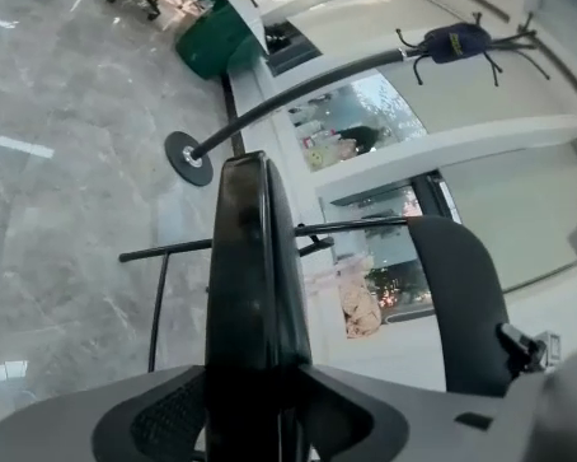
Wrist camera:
Q: Who's closer to the camera, the surface at <385, 149> or the surface at <98, 295>?
A: the surface at <98, 295>
Q: Of the surface at <253, 91> and the surface at <137, 317>, is the latter farther from the camera? Write 1 for yes and 0 for no.
A: 0
Q: camera to the surface at <347, 358> distance pls
A: about 75.8 cm
Q: What's the camera depth reading for the surface at <182, 158>?
A: about 75.6 cm
Q: Report the depth value at the surface at <386, 267>.
A: about 110.3 cm
